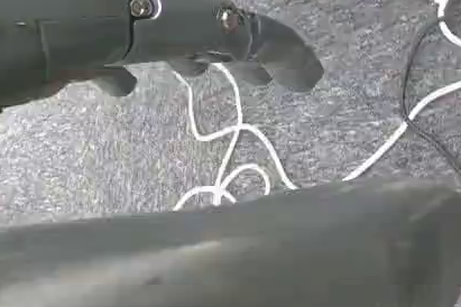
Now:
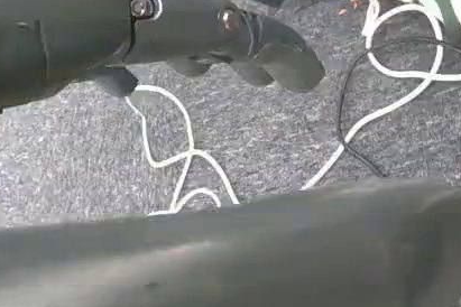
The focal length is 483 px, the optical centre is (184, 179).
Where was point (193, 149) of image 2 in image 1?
[241, 123]
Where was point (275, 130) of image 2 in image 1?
[330, 105]
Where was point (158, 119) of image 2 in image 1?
[205, 91]
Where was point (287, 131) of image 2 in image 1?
[344, 106]
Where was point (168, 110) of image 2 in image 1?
[217, 82]
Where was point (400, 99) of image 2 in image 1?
out of view
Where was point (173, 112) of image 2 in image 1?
[221, 84]
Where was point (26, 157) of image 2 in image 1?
[69, 128]
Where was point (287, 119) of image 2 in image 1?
[344, 93]
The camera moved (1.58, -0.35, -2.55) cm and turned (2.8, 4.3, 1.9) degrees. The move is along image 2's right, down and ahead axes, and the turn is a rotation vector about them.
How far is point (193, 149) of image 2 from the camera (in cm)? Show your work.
Same point in image 1: (241, 123)
Lens distortion: small
With the camera's turn undone = (241, 123) rotated by (-2.8, -4.3, -1.9) degrees = (203, 146)
Parallax in x = 203 - 193 = 10 px
Pixels from centre = 203 - 184 = 19 px
Depth = (focal length * move right - pixels from centre * move ahead) / parallax = (483 * 1.58 - 19 * (-2.55)) / 10 = (763.14 - (-48.45)) / 10 = 811.59 / 10 = 81.2 cm
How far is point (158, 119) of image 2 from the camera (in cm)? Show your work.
Same point in image 1: (205, 91)
Lens distortion: small
With the camera's turn undone = (205, 91) rotated by (-2.8, -4.3, -1.9) degrees = (166, 115)
Parallax in x = 166 - 158 = 8 px, too small to triangulate
Depth ~ 87.9 cm
